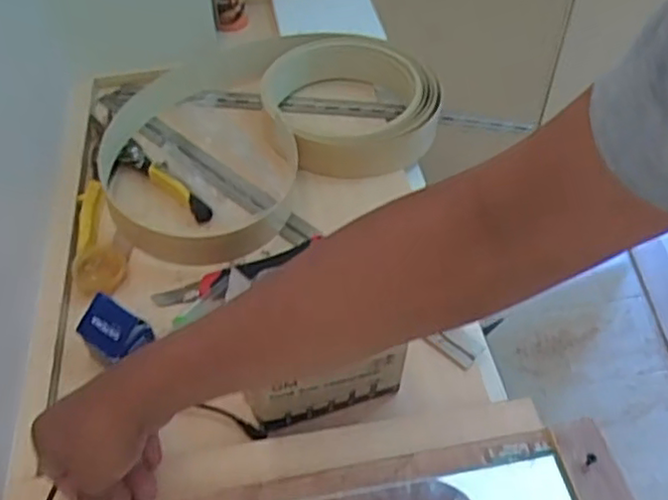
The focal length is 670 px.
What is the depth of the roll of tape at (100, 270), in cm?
67.6
